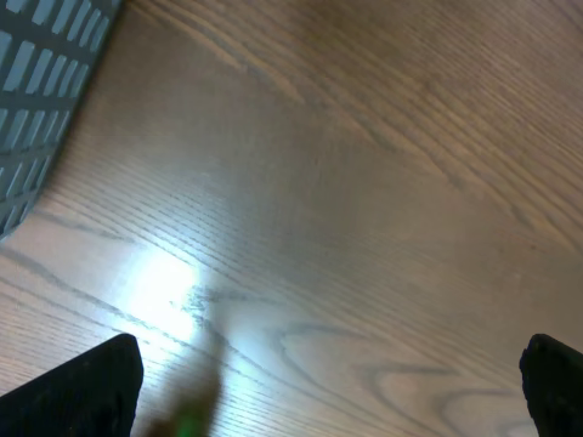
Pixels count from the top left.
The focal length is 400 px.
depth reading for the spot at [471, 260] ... 408 mm
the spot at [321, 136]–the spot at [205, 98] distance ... 107 mm
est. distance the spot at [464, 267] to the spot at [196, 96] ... 317 mm
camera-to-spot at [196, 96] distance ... 351 mm
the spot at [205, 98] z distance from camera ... 352 mm
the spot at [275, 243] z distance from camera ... 384 mm
